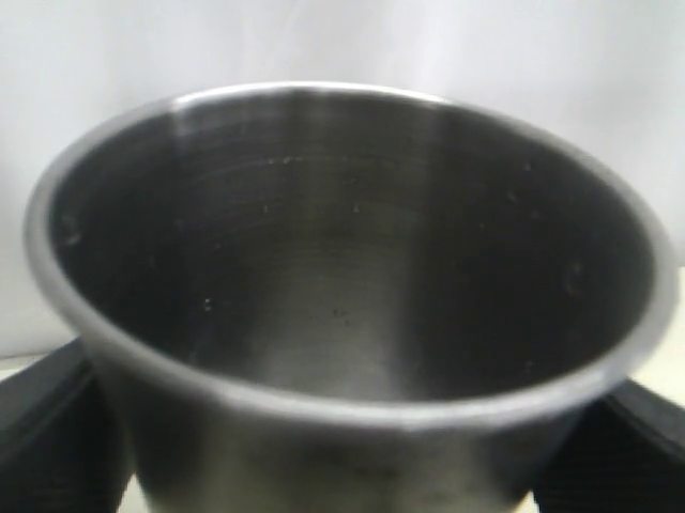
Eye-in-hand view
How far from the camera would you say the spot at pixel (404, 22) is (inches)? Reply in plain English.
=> From the viewpoint of this photo, the spot at pixel (404, 22) is 8.9 inches away.
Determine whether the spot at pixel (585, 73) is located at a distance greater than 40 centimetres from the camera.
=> no
